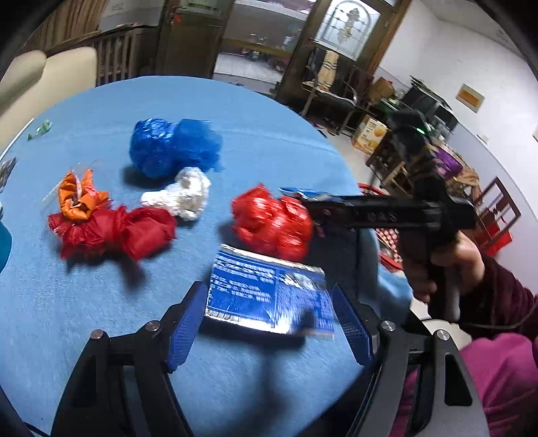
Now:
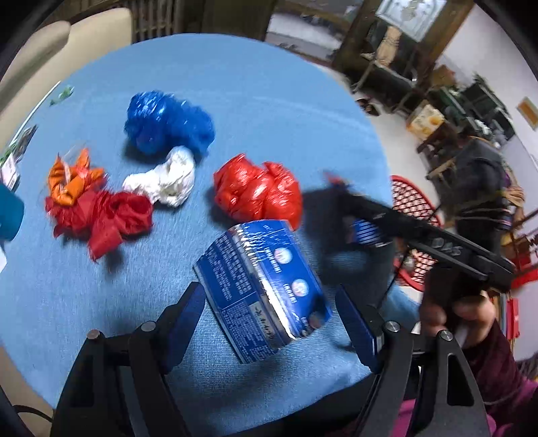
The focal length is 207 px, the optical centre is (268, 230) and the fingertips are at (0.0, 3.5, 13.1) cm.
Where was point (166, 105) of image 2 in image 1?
[174, 130]
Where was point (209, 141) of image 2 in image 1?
[213, 162]
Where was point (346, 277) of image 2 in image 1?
[341, 275]
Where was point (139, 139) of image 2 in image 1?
[146, 162]
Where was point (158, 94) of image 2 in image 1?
[163, 121]
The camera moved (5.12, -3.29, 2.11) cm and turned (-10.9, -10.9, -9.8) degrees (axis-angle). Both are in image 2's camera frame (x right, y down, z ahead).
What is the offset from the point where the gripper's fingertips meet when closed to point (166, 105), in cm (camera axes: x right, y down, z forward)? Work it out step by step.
Same point in image 1: (174, 130)
Lens distortion: too large to triangulate
Estimated depth ≈ 14.8 cm
Right of the camera ≈ -9.4 cm
Down from the camera ≈ -11.6 cm
From the fingertips = (right, down, depth) - fingertips = (-9.4, -11.6, 14.8) - (0.0, 3.5, 13.1) = (-9.4, -15.1, 1.7) cm
Between the fingers? no
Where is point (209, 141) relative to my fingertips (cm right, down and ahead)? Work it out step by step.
Same point in image 1: (213, 162)
Lens distortion: small
Corrected for the turn = (213, 162) rotated by (10.9, 10.9, 9.8) degrees = (267, 112)
Disparity in x = 267 - 209 = 58 px
Pixels from centre = 267 - 268 = -1 px
Depth = (focal length * move right - pixels from centre * move ahead) / disparity = (207 * 5.12 - (-1) * 2.11) / 58 = (1059.84 - (-2.11)) / 58 = 1061.95 / 58 = 18.3 cm
Right of the camera ≈ -5.7 cm
Down from the camera ≈ -8.8 cm
From the fingertips = (right, down, depth) - fingertips = (-5.7, -8.8, 18.3) - (0.0, 3.5, 13.1) = (-5.7, -12.3, 5.2) cm
Between the fingers? no
